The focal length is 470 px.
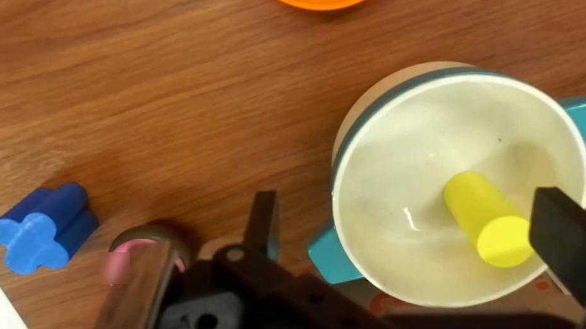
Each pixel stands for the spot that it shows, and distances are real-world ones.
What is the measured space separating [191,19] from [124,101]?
63 millimetres

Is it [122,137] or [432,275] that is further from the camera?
[122,137]

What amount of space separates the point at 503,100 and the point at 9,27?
0.271 metres

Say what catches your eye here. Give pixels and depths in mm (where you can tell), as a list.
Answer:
- yellow cylinder (479, 206): 243 mm
- pot (456, 84)

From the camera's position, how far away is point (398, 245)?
269 mm

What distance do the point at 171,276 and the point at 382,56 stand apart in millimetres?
192

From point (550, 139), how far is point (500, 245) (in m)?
0.060

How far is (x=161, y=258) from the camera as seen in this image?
11.3 cm

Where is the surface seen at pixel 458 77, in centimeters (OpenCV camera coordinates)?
(7.4, -3.9, 20.3)

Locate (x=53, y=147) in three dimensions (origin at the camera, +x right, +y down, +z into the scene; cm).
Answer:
(-14.4, -1.0, 29.0)

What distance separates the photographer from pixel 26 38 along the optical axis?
267 mm

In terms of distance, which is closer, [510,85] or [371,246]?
[510,85]

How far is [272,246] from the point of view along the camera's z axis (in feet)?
0.440

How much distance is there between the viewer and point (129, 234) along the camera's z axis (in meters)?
0.271

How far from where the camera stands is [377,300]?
315mm

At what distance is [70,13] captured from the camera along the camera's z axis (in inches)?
10.25

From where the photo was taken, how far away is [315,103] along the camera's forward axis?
272 millimetres

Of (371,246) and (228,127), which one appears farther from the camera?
(228,127)
